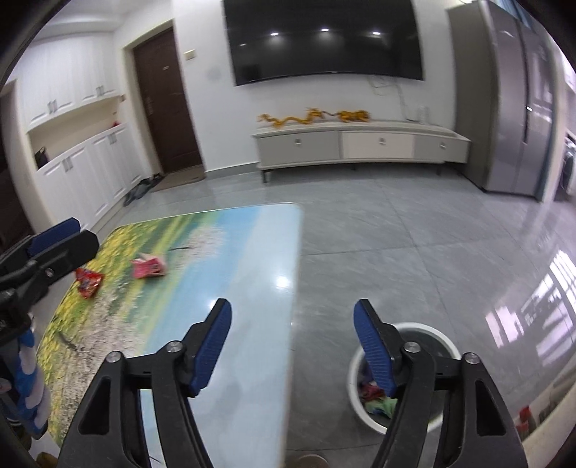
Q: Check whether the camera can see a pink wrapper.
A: Yes
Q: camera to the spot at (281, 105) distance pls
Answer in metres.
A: 1.56 m
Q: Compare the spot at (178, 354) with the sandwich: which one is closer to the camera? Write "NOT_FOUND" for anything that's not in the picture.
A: NOT_FOUND
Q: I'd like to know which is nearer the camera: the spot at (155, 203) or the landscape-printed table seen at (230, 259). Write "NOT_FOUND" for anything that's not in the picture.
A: The landscape-printed table seen at (230, 259)
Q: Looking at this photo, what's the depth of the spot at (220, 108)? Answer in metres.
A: 1.58 m
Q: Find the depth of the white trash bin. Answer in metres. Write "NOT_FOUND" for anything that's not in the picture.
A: 0.37 m
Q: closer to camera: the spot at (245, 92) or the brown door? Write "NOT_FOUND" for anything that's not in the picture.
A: The spot at (245, 92)
